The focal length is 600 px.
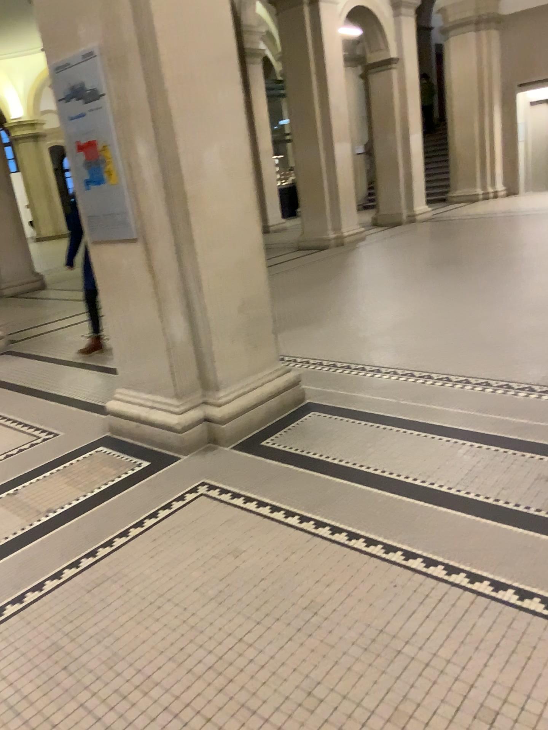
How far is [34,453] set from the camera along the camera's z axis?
362cm

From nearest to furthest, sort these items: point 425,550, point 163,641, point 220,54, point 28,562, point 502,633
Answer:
point 502,633 → point 163,641 → point 425,550 → point 28,562 → point 220,54

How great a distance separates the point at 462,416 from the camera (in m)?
3.29

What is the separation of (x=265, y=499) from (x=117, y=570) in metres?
0.71

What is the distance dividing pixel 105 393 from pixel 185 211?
78.2 inches

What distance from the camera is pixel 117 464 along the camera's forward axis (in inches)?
129

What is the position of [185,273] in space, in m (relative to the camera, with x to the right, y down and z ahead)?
(-0.46, -0.44, 3.19)

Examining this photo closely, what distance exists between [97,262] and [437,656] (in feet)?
8.58

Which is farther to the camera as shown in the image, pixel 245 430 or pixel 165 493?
pixel 245 430

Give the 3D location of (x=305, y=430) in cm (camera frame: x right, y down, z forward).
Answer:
(18, 41, 337)

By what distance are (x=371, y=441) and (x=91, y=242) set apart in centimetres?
186

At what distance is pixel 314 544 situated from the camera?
7.68ft

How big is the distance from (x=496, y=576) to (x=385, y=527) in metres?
0.47

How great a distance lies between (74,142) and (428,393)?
2455mm

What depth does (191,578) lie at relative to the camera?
224 cm

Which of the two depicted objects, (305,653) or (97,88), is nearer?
(305,653)

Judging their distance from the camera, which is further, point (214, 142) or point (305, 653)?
point (214, 142)

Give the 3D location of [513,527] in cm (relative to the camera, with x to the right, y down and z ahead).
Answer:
(90, 64, 226)

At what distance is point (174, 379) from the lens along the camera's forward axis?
337 centimetres

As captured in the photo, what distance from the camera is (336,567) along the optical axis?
2186mm

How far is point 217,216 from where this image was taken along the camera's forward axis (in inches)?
128

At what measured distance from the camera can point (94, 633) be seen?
6.65 ft

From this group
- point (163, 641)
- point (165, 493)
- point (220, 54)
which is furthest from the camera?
point (220, 54)
